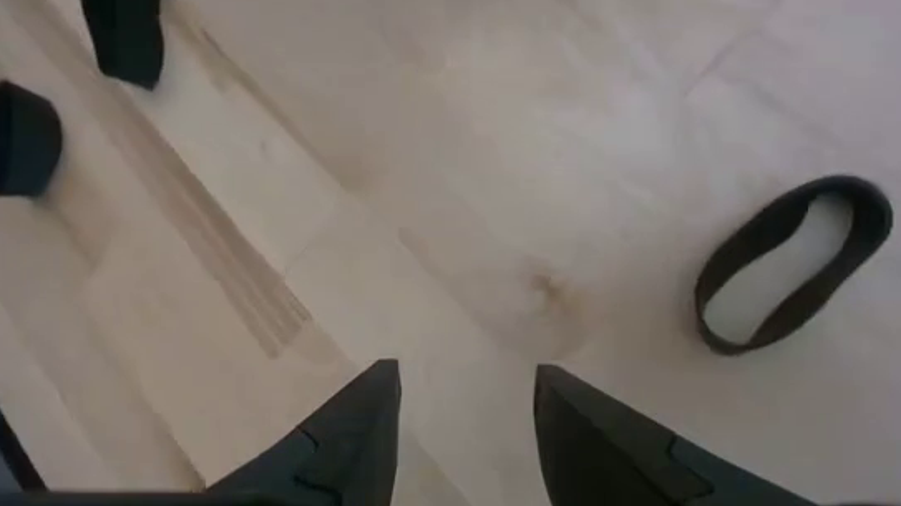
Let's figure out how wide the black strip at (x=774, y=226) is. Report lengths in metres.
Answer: 0.027
